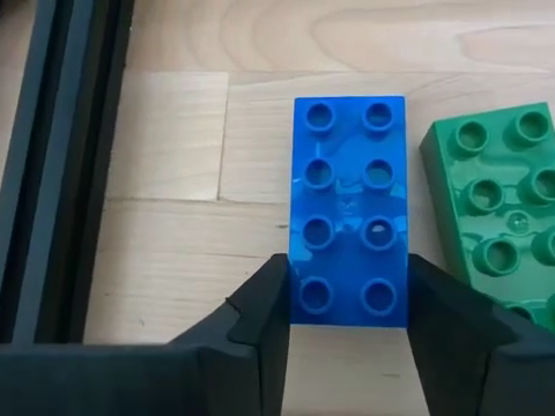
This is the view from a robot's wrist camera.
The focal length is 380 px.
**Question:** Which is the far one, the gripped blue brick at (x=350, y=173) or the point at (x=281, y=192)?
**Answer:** The point at (x=281, y=192).

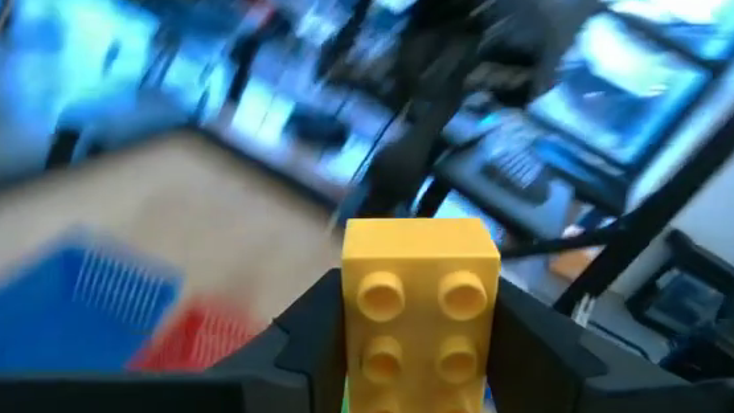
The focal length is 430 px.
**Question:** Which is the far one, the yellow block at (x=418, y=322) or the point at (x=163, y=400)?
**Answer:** The yellow block at (x=418, y=322).

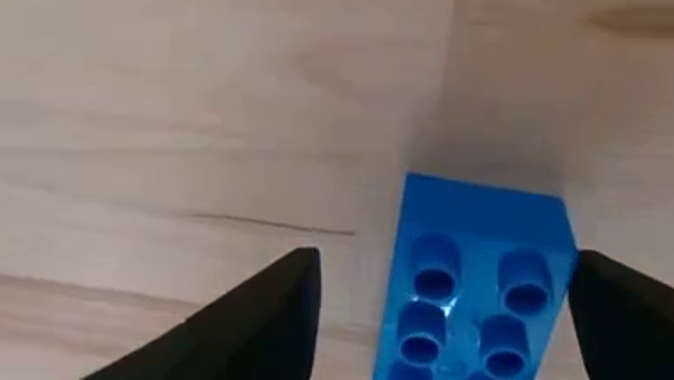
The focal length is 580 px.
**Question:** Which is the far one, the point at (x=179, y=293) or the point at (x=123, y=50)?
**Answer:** The point at (x=179, y=293).

